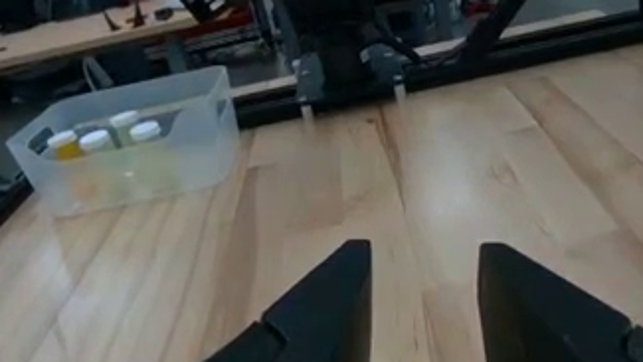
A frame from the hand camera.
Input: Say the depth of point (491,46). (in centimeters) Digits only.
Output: 71.5
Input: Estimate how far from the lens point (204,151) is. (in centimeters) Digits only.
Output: 61.1
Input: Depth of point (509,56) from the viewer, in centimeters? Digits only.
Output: 70.9
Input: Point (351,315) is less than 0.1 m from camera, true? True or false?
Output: true
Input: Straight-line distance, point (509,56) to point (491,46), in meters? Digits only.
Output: 0.023
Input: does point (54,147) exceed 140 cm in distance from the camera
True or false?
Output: false
